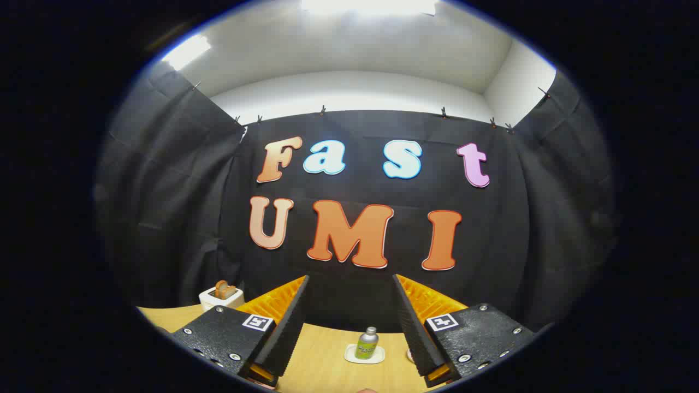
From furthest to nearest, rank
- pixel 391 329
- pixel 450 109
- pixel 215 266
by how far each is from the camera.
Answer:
pixel 450 109 → pixel 215 266 → pixel 391 329

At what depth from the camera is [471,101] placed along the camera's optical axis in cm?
101.0

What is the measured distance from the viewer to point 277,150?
3.089 feet

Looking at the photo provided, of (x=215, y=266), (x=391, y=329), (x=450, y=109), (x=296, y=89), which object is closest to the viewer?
(x=391, y=329)

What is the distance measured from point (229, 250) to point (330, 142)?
3.045 ft

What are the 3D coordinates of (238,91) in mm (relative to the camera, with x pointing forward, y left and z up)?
(1340, 1344, 1500)

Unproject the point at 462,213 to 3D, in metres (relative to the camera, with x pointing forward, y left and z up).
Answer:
(0.684, -0.479, -0.050)

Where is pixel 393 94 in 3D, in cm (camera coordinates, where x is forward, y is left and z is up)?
(106.1, -29.5, 92.1)

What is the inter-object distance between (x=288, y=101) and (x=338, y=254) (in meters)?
1.350

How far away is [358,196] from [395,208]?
6.76 inches

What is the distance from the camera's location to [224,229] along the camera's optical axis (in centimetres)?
88.5

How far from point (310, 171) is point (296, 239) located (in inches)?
15.37

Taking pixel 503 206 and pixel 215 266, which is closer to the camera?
pixel 503 206

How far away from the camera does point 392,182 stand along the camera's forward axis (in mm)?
774

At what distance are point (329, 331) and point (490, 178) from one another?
1.115 meters

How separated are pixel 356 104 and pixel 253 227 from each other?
3.631ft

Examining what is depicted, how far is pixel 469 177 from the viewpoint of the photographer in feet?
2.365

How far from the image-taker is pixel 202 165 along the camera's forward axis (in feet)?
2.482

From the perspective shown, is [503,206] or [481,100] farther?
[481,100]

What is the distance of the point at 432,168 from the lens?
0.759 m

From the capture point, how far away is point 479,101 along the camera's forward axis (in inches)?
39.52

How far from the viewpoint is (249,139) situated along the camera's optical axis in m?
1.039

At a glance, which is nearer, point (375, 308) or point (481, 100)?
point (375, 308)
